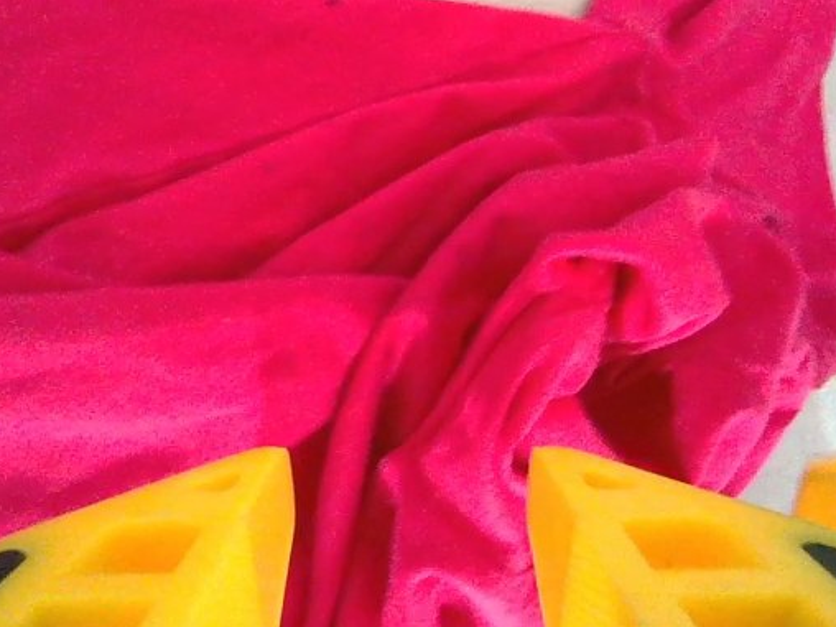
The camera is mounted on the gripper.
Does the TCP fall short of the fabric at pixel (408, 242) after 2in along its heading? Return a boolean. true
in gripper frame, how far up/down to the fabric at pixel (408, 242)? 0.9in down
